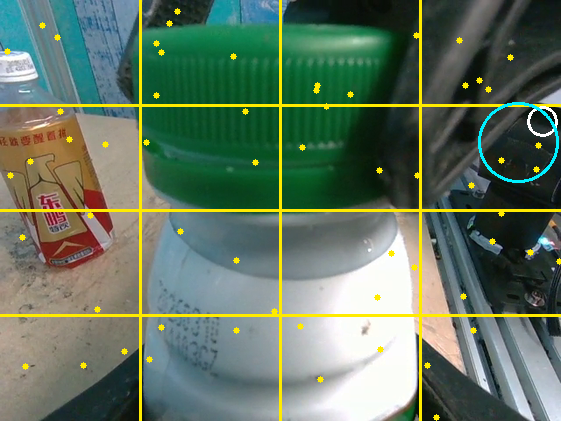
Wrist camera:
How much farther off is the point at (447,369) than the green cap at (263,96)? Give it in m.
Roughly 0.027 m.
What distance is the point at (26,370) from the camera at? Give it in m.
Roughly 0.242 m.
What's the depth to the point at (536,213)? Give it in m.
Roughly 0.315 m.
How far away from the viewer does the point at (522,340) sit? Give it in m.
Roughly 0.274 m.
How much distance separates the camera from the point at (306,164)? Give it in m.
Roughly 0.036 m.
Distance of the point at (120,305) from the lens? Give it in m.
Roughly 0.292 m.
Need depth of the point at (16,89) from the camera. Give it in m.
Roughly 0.254 m.
